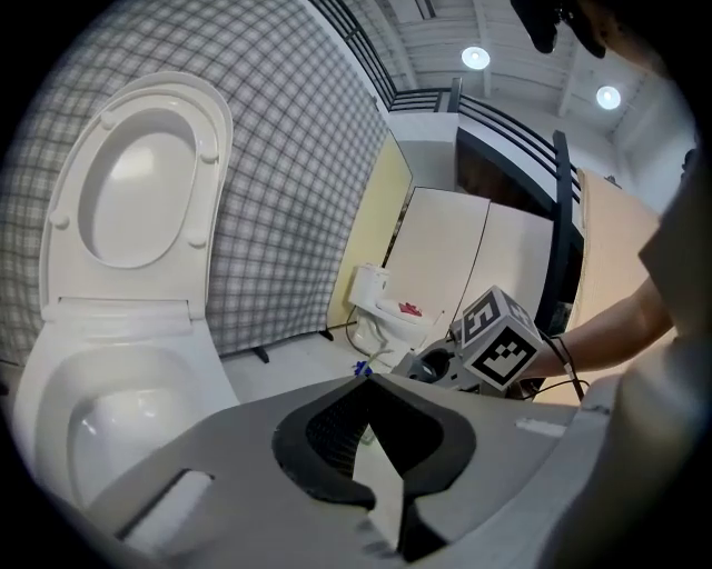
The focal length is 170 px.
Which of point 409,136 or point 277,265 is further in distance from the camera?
point 409,136

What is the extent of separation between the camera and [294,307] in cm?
95.6

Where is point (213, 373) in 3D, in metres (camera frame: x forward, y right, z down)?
(0.201, -0.234, 0.141)

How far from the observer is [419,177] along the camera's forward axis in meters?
2.297

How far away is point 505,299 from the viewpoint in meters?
0.140

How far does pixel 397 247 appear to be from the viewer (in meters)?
1.792

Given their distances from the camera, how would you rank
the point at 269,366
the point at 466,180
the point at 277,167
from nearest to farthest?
the point at 277,167 → the point at 269,366 → the point at 466,180

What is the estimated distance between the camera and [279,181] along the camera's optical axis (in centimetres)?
61.3

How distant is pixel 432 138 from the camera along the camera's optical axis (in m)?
1.621

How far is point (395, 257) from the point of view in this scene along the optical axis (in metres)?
1.793

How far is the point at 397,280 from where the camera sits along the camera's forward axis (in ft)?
5.806

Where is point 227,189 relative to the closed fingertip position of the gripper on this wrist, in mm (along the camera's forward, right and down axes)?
(348, -475, -398)

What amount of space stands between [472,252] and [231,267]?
6.160ft

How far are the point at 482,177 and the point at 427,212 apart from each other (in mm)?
1423

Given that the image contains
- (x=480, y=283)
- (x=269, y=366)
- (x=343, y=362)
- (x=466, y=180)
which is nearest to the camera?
(x=269, y=366)

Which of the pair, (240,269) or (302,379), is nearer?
(240,269)

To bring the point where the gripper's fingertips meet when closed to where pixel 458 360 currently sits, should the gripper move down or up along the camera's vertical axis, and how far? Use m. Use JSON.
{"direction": "down", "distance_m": 0.041}

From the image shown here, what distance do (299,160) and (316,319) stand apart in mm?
972

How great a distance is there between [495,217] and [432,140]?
1250 mm

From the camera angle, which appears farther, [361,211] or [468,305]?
[468,305]

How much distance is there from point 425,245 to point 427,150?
1.403 m

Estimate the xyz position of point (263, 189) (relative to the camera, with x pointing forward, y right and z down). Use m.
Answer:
(0.569, -0.386, -0.390)

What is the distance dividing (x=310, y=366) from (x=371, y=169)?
135.6cm

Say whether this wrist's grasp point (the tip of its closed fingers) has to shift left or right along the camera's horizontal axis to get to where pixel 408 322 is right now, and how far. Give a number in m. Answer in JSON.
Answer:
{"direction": "right", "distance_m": 0.317}

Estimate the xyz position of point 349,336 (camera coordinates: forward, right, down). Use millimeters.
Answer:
(1387, -77, 426)

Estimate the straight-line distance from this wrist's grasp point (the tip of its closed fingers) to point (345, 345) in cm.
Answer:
124.5

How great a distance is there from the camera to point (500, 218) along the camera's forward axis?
135.0cm
